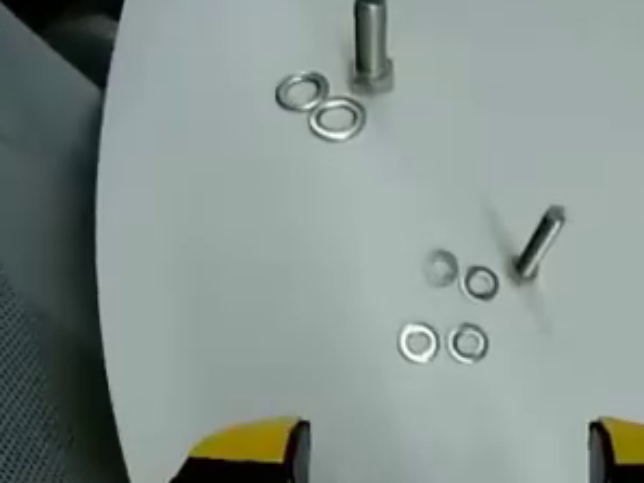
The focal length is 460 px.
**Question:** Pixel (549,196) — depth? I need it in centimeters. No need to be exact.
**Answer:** The depth is 24 centimeters.

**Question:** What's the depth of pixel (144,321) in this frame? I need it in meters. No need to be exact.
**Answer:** Approximately 0.24 meters.

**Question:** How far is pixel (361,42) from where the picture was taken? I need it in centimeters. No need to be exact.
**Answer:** I'd say 26 centimeters.

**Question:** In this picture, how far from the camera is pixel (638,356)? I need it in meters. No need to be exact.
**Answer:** Roughly 0.19 meters.

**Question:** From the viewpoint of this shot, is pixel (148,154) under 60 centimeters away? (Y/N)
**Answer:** Y

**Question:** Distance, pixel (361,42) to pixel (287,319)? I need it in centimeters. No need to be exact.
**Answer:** About 17 centimeters apart.

